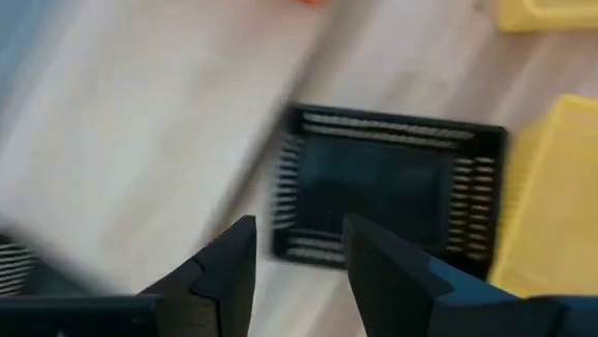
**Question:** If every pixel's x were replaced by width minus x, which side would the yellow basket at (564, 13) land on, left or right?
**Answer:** Left.

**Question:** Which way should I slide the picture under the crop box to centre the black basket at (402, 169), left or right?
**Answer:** Left.

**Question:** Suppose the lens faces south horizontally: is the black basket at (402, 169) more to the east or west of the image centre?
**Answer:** West.

